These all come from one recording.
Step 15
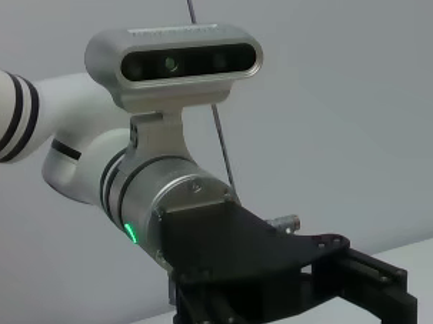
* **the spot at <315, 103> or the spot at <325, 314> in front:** the spot at <325, 314>
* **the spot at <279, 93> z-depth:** 88 cm
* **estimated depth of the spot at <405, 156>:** 91 cm
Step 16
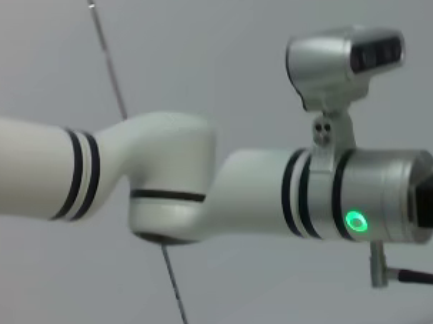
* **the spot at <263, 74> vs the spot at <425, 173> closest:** the spot at <425, 173>
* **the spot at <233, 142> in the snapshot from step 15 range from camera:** 88 cm
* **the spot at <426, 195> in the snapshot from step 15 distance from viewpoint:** 92 cm
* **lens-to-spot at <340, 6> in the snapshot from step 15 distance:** 87 cm
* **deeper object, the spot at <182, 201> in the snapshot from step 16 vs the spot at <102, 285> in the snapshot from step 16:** the spot at <102, 285> in the snapshot from step 16
